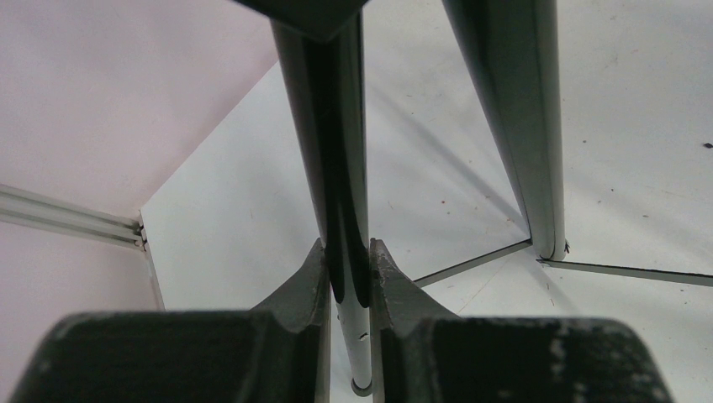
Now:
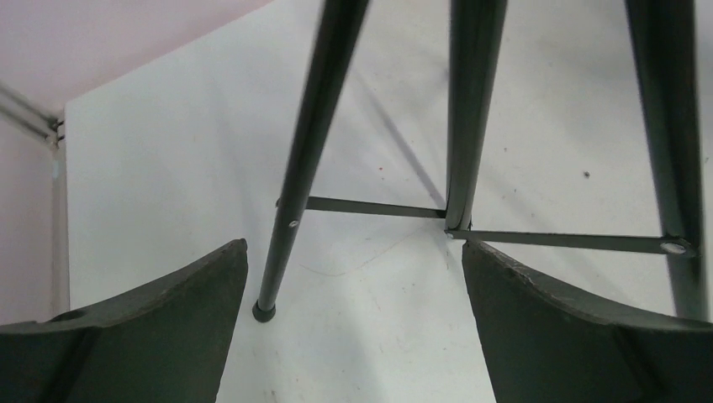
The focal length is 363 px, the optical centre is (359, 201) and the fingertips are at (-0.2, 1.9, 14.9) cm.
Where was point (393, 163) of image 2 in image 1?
[456, 191]
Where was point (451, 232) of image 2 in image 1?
[546, 262]
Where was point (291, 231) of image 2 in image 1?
[363, 343]
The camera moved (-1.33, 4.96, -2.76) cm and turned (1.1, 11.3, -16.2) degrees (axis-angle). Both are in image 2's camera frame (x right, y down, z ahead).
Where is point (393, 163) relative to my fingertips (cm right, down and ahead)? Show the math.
Match in image 1: (456, 191)
Lens distortion: small
Corrected for the turn = (456, 191) rotated by (-1.1, -11.3, 16.2) degrees = (381, 215)
Disparity in y = 215 - 163 = 52 px
Pixels from centre = 215 - 201 = 14 px
Depth = (focal length * move down - pixels from centre * move ahead) / disparity = (363 * 4.96 - 14 * (-2.76)) / 52 = (1800.48 - (-38.64)) / 52 = 1839.12 / 52 = 35.4 cm
Right of the camera = (x - centre x) * depth / focal length = (393 - 359) * 35.4 / 363 = 3.3 cm
Down from the camera = (y - centre y) * depth / focal length = (163 - 201) * 35.4 / 363 = -3.7 cm
Offset = (right, down, depth) - fingertips = (3.3, -3.7, 35.4) - (-0.2, 1.9, 14.9) = (3.5, -5.6, 20.5) cm
If I closed now, would that point be between the fingertips? no
